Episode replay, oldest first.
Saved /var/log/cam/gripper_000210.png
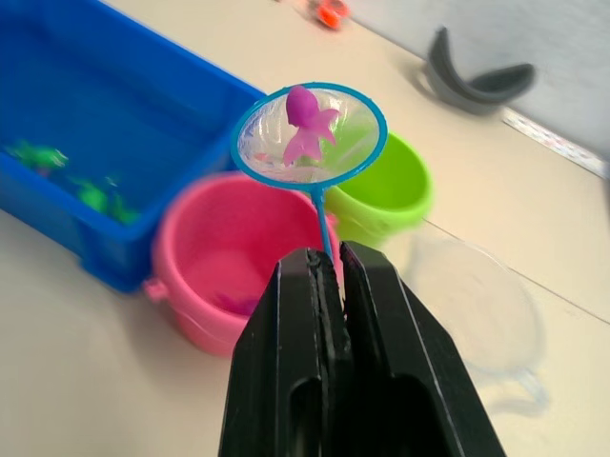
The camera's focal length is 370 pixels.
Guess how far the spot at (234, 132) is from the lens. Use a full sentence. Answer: The depth of the spot at (234, 132) is 18.1 centimetres.
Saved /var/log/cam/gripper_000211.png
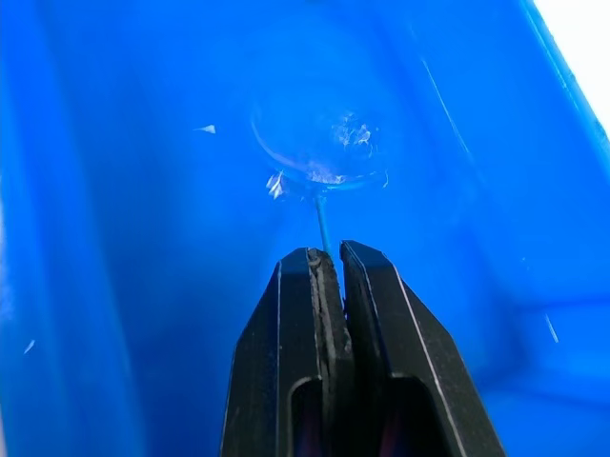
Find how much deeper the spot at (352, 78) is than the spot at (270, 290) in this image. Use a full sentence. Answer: Along the depth axis, the spot at (352, 78) lies beyond the spot at (270, 290) by 9.9 centimetres.
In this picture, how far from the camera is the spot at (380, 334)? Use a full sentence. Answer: The camera is separated from the spot at (380, 334) by 6.1 centimetres.
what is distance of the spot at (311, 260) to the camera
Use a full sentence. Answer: The z-distance from the camera to the spot at (311, 260) is 8.2 centimetres.
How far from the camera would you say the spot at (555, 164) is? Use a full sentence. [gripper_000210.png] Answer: The distance between the lens and the spot at (555, 164) is 64.6 centimetres.
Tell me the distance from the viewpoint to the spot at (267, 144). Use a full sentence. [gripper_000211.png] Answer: The depth at the spot at (267, 144) is 15.2 centimetres.
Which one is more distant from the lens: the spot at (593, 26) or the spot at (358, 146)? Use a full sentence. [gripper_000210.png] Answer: Of the two, the spot at (593, 26) and the spot at (358, 146), the farther is the spot at (593, 26).
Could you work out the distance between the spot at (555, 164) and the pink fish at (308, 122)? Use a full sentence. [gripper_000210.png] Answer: From the spot at (555, 164) to the pink fish at (308, 122) it is 64.9 centimetres.
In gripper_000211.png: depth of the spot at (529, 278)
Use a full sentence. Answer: The estimated depth of the spot at (529, 278) from the camera is 15.2 centimetres.
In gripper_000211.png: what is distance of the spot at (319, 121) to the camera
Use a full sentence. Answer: The distance from the camera to the spot at (319, 121) is 16.3 centimetres.
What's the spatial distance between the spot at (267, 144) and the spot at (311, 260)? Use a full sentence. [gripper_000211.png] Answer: The vector from the spot at (267, 144) to the spot at (311, 260) has a length of 8.2 centimetres.
